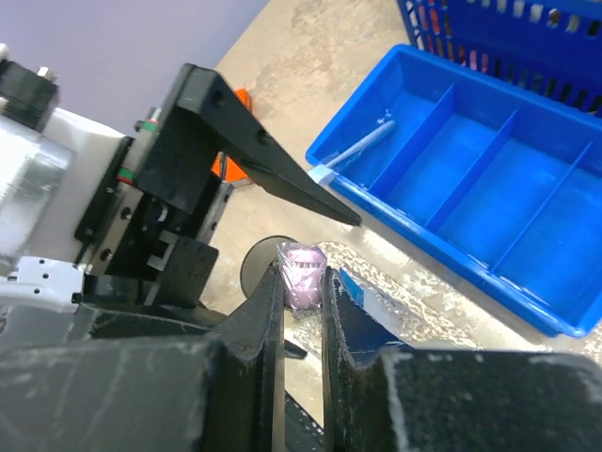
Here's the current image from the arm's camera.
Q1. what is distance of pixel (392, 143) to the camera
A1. 52.4 cm

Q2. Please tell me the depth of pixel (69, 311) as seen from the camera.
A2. 42.8 cm

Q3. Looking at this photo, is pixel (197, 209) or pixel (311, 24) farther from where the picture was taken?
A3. pixel (311, 24)

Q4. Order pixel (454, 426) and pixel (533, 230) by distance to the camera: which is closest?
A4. pixel (454, 426)

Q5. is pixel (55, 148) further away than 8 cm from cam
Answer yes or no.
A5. yes

